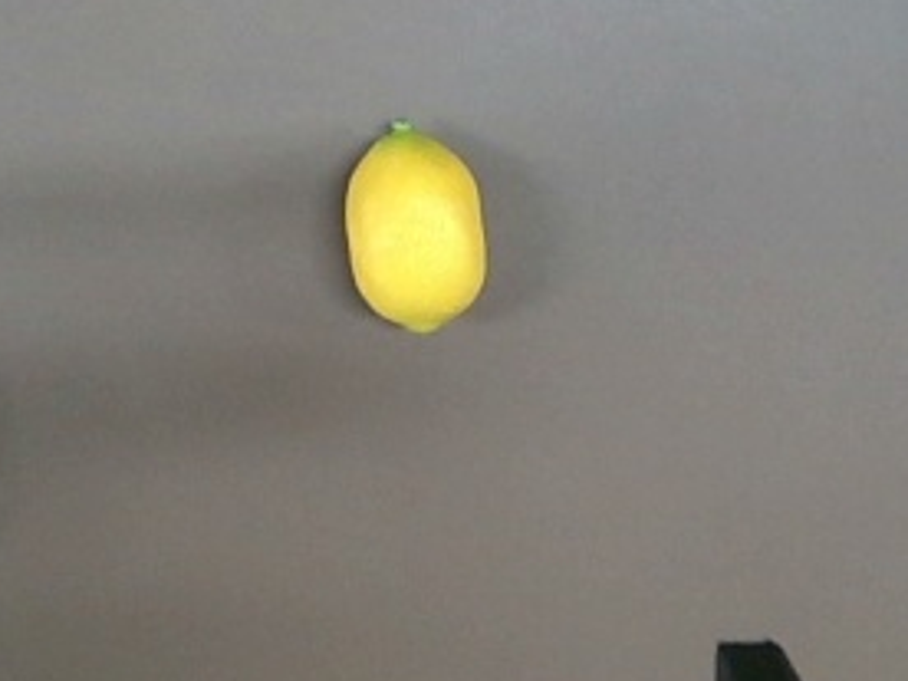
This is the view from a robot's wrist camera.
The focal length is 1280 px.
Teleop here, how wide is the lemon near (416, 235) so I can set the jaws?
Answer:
5.7cm
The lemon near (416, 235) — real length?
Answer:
9.3cm
